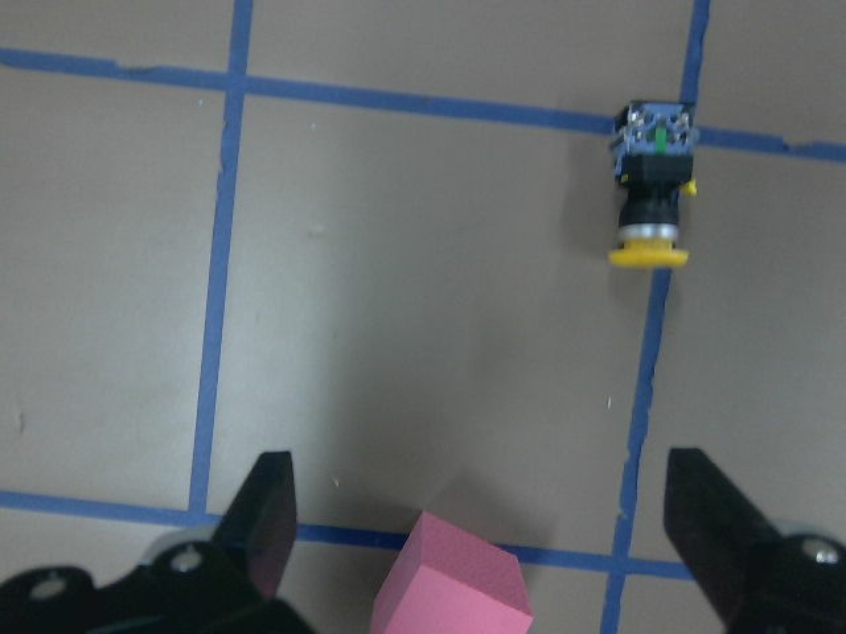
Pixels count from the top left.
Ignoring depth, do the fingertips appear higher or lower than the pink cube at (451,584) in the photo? higher
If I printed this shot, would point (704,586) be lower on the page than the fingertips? yes
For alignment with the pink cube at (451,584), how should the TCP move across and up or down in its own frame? 0.6 centimetres left, 10.7 centimetres down
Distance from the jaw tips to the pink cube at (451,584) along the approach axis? 10.1 centimetres
